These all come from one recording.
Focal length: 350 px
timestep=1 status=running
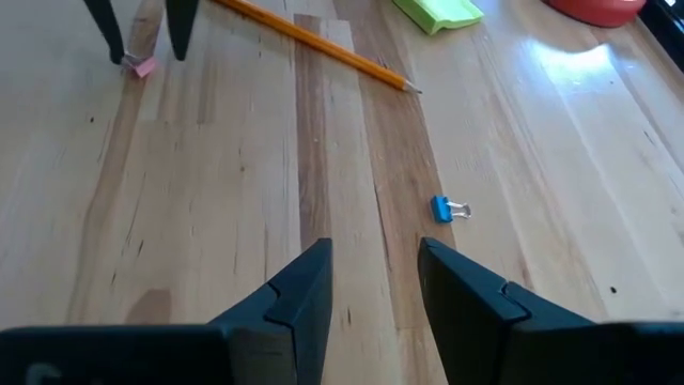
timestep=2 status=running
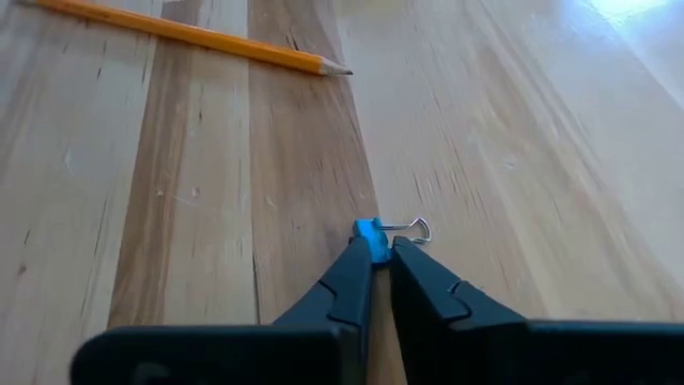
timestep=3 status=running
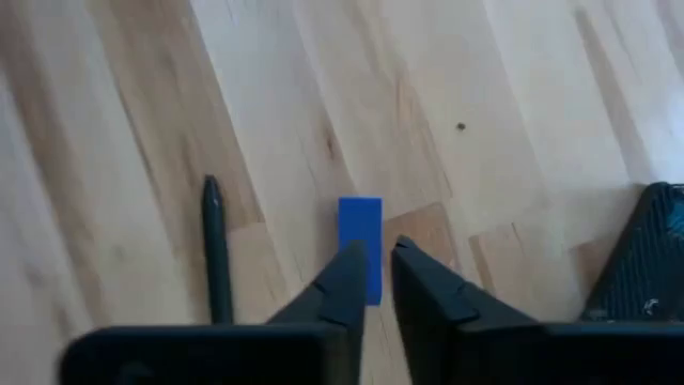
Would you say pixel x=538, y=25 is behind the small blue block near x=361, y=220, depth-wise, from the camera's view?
Yep.
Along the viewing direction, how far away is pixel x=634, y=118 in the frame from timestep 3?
7.0 inches.
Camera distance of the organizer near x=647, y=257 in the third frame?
6.5 inches.
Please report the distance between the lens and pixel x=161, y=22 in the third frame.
6.3 inches.
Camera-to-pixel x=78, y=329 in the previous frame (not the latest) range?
4.1 inches.
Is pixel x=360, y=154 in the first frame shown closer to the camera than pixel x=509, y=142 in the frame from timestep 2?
Nope.
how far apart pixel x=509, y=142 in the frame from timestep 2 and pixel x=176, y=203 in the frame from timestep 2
5.1 inches.
